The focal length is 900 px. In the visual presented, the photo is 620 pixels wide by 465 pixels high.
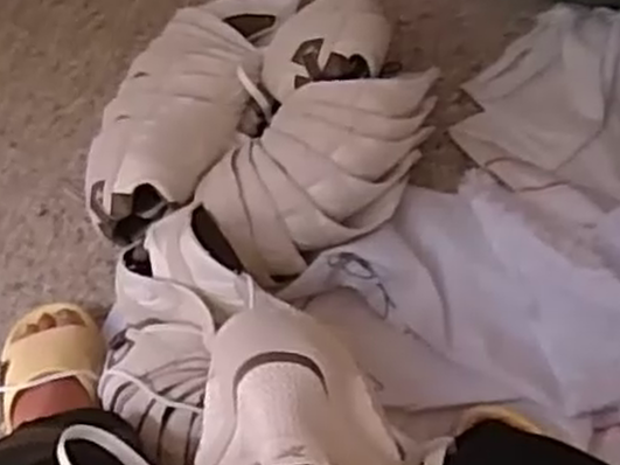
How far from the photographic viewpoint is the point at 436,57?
4.037 ft

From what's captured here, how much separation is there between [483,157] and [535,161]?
0.060 meters

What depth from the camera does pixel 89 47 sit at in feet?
3.912

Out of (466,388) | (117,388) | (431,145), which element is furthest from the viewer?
(431,145)

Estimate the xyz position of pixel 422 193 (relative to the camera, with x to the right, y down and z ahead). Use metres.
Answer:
(0.124, -0.046, 1.050)

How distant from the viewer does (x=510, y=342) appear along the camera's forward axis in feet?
3.133

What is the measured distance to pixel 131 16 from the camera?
1.220 meters

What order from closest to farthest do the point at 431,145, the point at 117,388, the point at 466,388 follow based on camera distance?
the point at 117,388 < the point at 466,388 < the point at 431,145

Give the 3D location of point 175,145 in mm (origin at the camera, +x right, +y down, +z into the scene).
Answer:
(-146, -94, 963)

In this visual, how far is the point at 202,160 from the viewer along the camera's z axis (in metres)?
0.980

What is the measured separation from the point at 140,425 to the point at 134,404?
2.8 cm

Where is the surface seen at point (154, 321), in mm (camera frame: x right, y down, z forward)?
(-150, 86, 861)

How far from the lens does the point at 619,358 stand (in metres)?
0.925

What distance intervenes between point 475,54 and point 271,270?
18.20 inches

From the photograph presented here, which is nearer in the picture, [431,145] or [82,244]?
[82,244]

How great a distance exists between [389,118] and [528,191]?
20.6 centimetres

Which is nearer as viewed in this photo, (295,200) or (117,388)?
(117,388)

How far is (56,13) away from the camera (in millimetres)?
1221

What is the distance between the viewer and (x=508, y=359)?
0.946 m

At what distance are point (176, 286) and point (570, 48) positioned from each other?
65.9 centimetres

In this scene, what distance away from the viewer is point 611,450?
35.64 inches

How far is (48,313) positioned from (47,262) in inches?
4.26

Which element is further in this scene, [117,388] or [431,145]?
[431,145]
